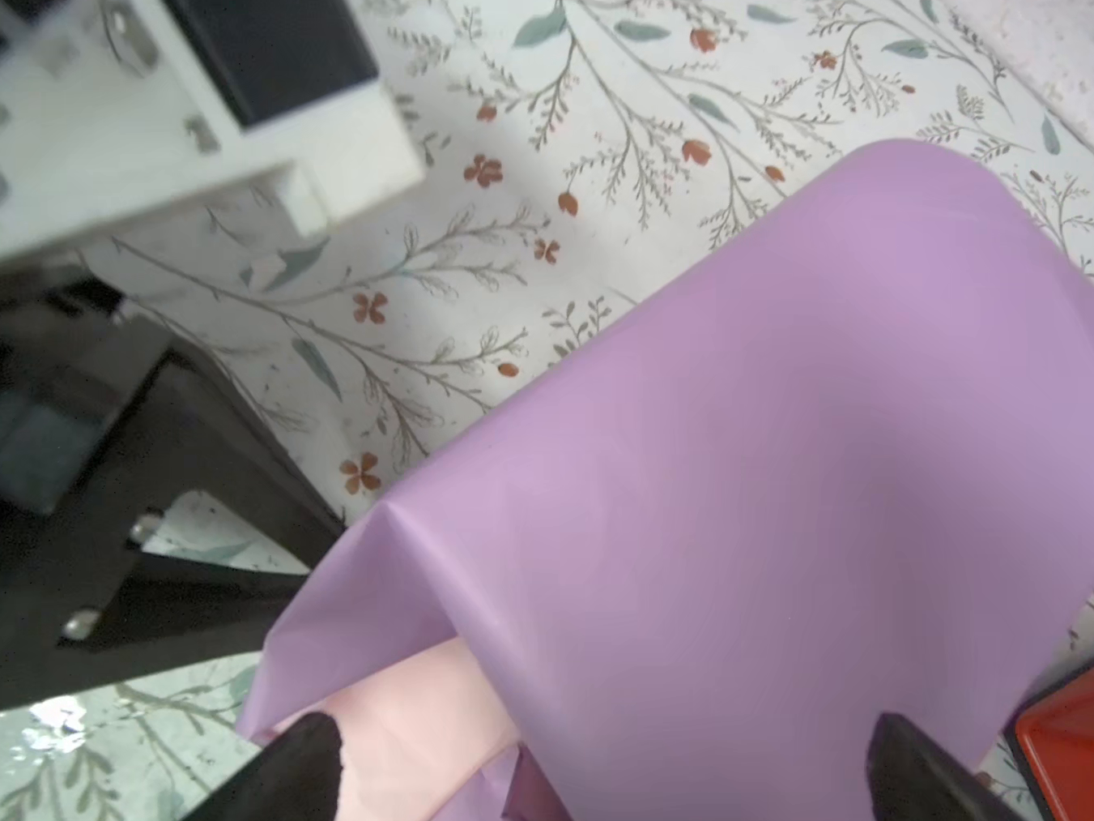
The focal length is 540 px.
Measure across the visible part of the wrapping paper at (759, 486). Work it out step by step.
Physical span ≈ 21.4 cm
Endpoints: (566, 810), (958, 155)
Span in the image = √((958 − 566)² + (810 − 155)²) = 763 px
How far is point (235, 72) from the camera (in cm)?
10.1
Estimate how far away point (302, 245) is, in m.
0.22
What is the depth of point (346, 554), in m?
0.12
